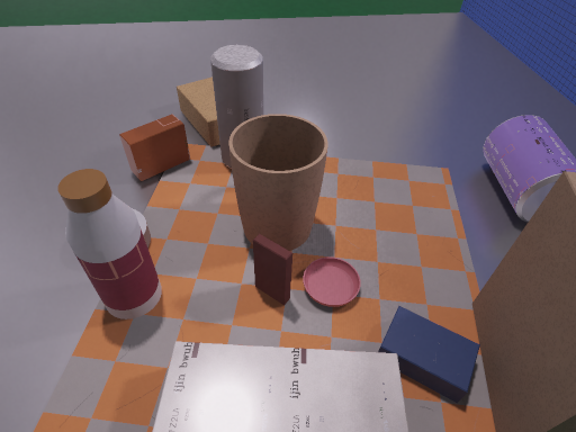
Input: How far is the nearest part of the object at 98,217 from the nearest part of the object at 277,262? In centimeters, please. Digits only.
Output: 8.5
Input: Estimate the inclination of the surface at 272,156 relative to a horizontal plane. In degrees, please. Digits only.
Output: 87
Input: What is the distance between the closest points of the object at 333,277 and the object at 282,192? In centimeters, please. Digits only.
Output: 2.7
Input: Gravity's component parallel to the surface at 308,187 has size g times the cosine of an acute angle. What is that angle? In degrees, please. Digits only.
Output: 2
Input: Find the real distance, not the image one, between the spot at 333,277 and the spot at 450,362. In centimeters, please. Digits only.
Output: 12.3
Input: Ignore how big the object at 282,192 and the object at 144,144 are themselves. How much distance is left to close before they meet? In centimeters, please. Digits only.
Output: 11.3
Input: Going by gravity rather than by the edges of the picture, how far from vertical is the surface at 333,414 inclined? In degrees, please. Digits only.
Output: 90
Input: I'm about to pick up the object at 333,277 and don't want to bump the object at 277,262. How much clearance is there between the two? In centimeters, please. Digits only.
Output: 1.5
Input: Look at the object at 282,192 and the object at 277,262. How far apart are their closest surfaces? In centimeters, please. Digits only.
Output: 3.0
